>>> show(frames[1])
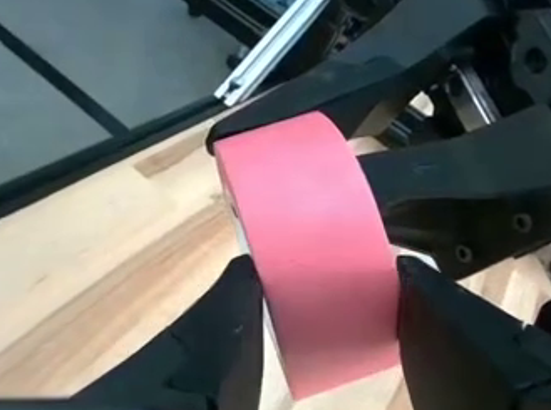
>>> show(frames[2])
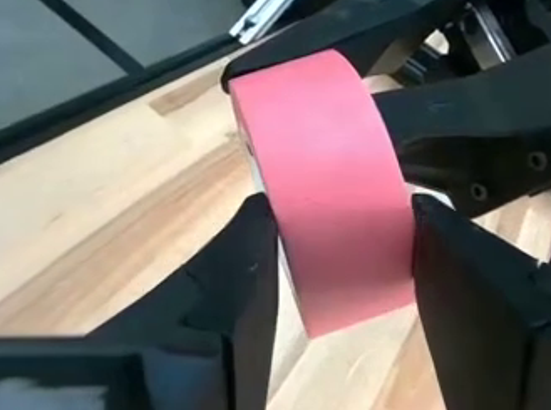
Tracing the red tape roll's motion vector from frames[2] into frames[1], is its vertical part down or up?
down

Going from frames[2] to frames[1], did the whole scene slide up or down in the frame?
down

